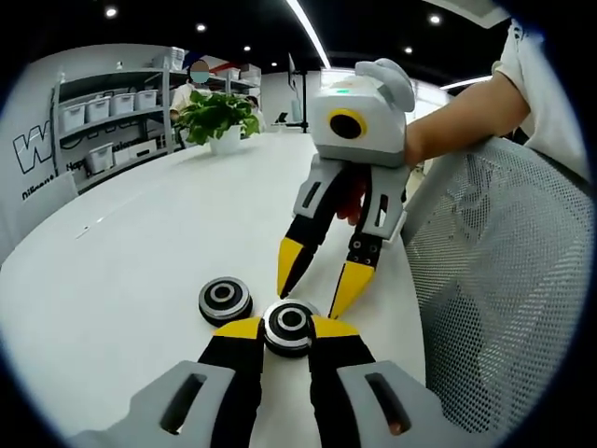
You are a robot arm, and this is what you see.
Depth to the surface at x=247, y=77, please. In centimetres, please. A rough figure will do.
Around 337 centimetres.
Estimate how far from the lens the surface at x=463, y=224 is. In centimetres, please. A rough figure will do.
Around 17 centimetres.
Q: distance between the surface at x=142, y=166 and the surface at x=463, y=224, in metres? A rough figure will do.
Around 1.23 metres.
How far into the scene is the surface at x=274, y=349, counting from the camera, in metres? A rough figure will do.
Around 0.12 metres.
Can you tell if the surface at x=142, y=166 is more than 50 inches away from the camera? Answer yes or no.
No.
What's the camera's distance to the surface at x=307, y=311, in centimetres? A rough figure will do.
Around 13 centimetres.
